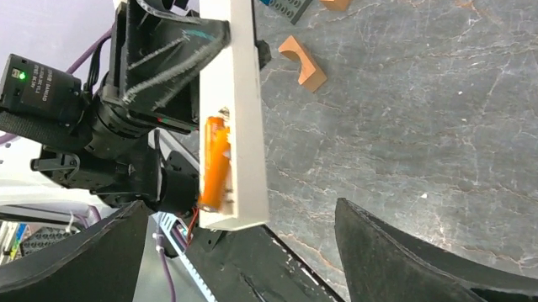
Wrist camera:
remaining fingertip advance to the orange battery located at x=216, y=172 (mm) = 28
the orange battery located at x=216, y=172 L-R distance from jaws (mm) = left by 11
